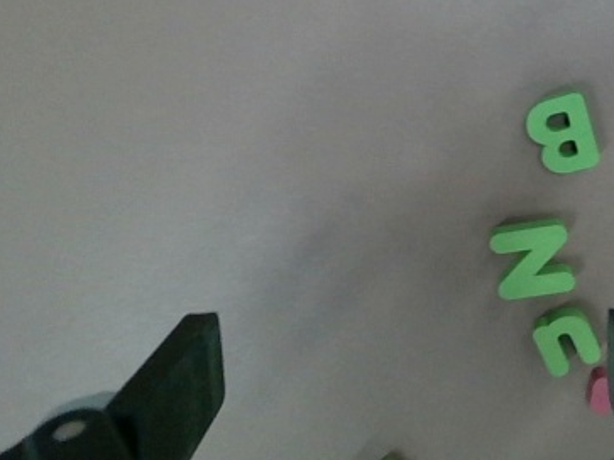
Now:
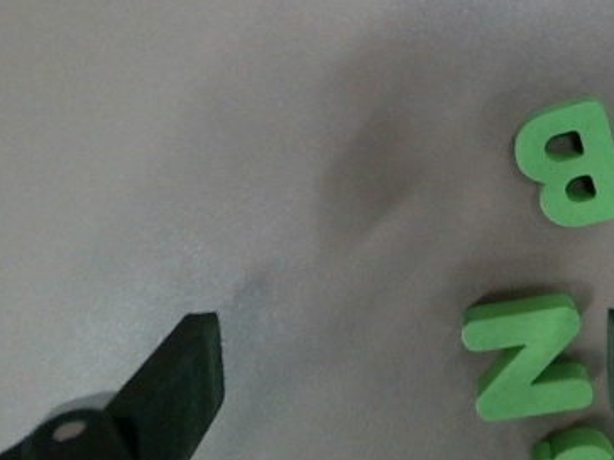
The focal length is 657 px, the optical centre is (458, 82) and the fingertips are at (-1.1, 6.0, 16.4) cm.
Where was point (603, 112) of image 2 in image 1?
[583, 101]
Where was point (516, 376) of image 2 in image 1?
[525, 270]
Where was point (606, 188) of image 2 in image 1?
[584, 149]
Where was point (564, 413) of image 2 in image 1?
[556, 295]
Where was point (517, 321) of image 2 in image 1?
[526, 233]
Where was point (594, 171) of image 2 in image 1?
[577, 138]
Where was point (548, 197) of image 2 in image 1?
[547, 154]
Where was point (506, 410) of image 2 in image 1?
[518, 292]
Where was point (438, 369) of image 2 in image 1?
[473, 266]
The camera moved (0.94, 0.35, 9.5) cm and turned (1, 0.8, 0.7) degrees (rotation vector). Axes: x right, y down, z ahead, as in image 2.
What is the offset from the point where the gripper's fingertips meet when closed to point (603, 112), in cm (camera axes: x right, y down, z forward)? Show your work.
Same point in image 1: (583, 101)
Lens distortion: small
Without the rotation = (583, 101) rotated by (-1, -0.8, -0.7) degrees = (574, 111)
Disparity in x = 574 − 603 = -29 px
Pixels from centre = 574 − 458 = 116 px
Depth = (focal length × move right − pixels from centre × move ahead) ÷ disparity = (657 × 0.94 − 116 × 9.5) ÷ (-29) = (617.58 − 1102) ÷ (-29) = -484.42 ÷ (-29) = 16.7 cm
Right of the camera = (x − centre x) × depth ÷ focal length = (603 − 458) × 16.7 ÷ 657 = 3.7 cm
Down from the camera = (y − centre y) × depth ÷ focal length = (112 − 82) × 16.7 ÷ 657 = 0.8 cm
From the fingertips = (right, down, depth) − fingertips = (3.7, 0.8, 16.7) − (-1.1, 6.0, 16.4) = (4.8, -5.2, 0.3) cm
Would closing now pinch that exact spot? no
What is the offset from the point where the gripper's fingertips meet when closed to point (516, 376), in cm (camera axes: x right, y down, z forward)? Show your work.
Same point in image 1: (525, 270)
Lens distortion: small
Without the rotation = (525, 270) rotated by (-1, -0.8, -0.7) degrees = (518, 281)
Disparity in y = 281 − 376 = -95 px
Pixels from centre = 281 − 82 = 199 px
Depth = (focal length × move down − pixels from centre × move ahead) ÷ disparity = (657 × 0.35 − 199 × 9.5) ÷ (-95) = (229.95 − 1890.5) ÷ (-95) = -1660.55 ÷ (-95) = 17.5 cm
Right of the camera = (x − centre x) × depth ÷ focal length = (516 − 458) × 17.5 ÷ 657 = 1.5 cm
Down from the camera = (y − centre y) × depth ÷ focal length = (376 − 82) × 17.5 ÷ 657 = 7.8 cm
From the fingertips = (right, down, depth) − fingertips = (1.5, 7.8, 17.5) − (-1.1, 6.0, 16.4) = (2.6, 1.8, 1.1) cm
Would closing now pinch that exact spot? no
